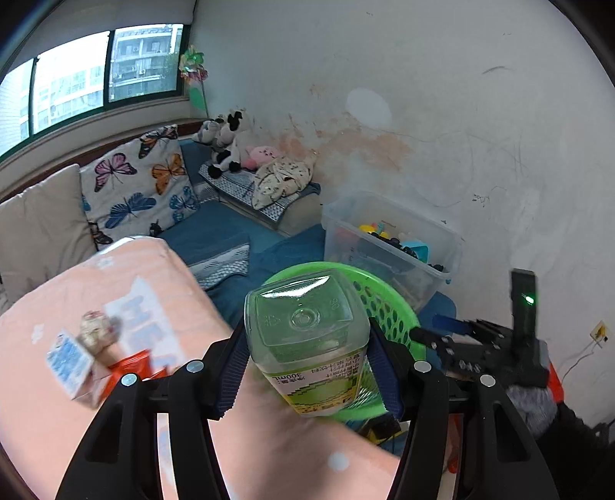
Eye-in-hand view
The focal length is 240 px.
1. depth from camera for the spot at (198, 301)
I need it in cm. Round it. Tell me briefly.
From the viewpoint of this photo, the spot at (198, 301) is 33 cm away.
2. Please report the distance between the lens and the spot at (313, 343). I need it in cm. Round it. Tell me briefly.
The spot at (313, 343) lies at roughly 10 cm from the camera.
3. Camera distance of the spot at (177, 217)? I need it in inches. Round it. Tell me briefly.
The distance between the lens and the spot at (177, 217) is 41 in.
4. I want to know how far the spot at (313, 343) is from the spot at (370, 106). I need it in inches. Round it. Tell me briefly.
distance from the spot at (313, 343) to the spot at (370, 106) is roughly 37 in
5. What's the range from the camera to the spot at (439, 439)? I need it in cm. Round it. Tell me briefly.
Looking through the camera, the spot at (439, 439) is about 4 cm away.
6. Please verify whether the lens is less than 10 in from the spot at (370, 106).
nope
